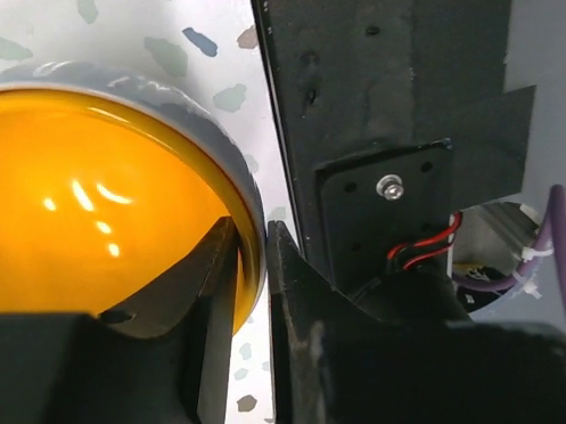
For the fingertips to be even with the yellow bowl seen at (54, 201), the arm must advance 1.4 cm.
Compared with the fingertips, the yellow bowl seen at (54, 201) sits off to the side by 7.3 cm left.
